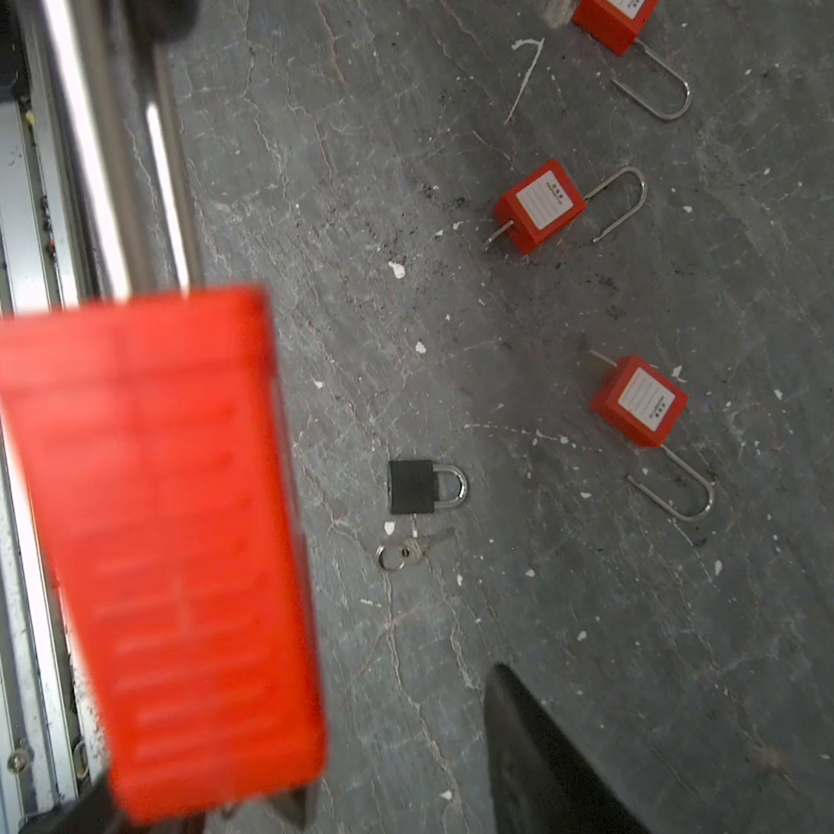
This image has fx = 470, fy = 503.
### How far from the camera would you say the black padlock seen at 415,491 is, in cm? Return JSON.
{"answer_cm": 30}

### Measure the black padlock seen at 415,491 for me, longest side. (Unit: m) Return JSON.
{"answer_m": 0.05}

